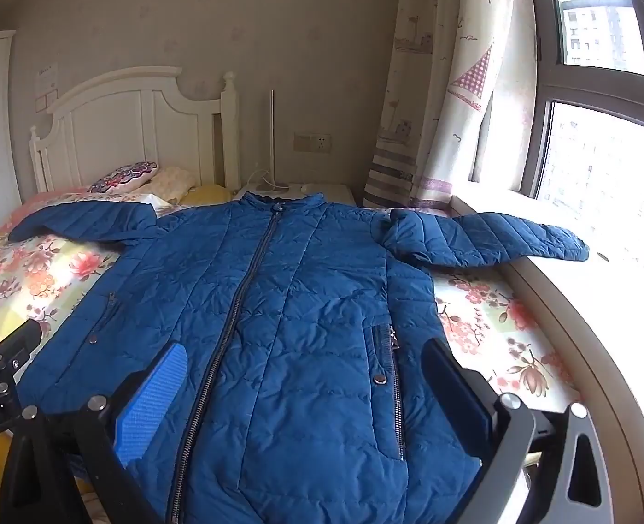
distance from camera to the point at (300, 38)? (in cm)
~100.5 cm
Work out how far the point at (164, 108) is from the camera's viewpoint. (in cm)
~109.6 cm
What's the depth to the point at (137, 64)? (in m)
~0.979 m
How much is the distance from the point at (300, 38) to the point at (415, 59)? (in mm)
~552 mm
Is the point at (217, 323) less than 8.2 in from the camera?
no
